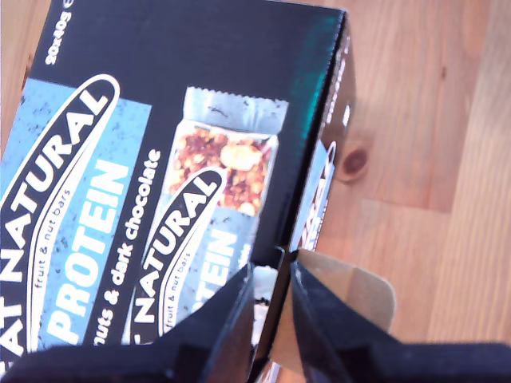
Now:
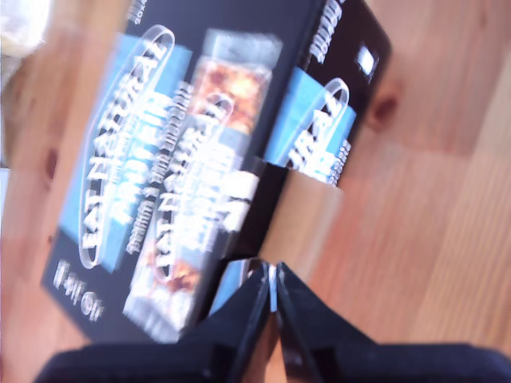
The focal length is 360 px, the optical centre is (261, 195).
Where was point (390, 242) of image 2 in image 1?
hidden
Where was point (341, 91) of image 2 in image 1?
[332, 151]
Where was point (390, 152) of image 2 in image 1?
[367, 207]
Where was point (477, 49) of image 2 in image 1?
[440, 103]
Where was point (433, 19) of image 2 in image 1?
[392, 71]
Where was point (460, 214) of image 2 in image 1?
[448, 269]
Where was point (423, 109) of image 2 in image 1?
[395, 163]
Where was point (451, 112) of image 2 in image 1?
[423, 165]
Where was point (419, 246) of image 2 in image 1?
[412, 307]
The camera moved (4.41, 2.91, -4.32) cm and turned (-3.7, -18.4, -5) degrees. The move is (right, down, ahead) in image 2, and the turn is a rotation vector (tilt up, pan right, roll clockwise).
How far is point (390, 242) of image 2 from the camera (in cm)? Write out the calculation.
Same point in image 1: hidden, so can't triangulate
Depth by eye ≈ 21.8 cm
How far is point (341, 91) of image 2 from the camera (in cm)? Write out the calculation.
Same point in image 1: (332, 151)
Lens distortion: small
Without the rotation = (332, 151) rotated by (3.7, 18.4, 5) degrees = (472, 132)
Parallax in x = 472 − 341 = 131 px
Pixels from centre = 472 − 261 = 211 px
Depth = (focal length × move right − pixels from centre × move ahead) / parallax = (360 × 4.41 − 211 × (-4.32)) / 131 = (1587.6 − (-911.52)) / 131 = 2499.12 / 131 = 19.1 cm
